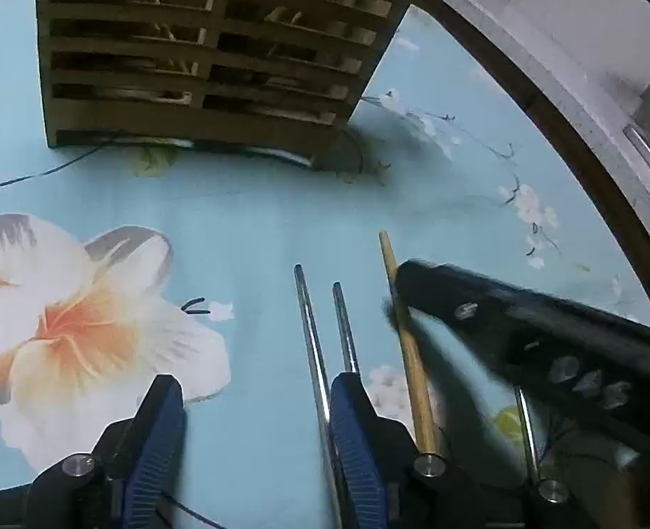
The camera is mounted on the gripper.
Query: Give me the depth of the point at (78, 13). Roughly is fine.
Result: 12 centimetres
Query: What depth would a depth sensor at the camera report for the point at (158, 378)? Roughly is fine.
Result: 12 centimetres
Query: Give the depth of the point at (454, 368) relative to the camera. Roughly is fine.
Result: 18 centimetres
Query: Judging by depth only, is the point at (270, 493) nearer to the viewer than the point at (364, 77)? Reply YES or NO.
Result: YES
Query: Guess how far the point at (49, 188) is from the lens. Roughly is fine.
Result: 15 centimetres
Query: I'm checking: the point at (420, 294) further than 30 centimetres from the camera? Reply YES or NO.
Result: NO
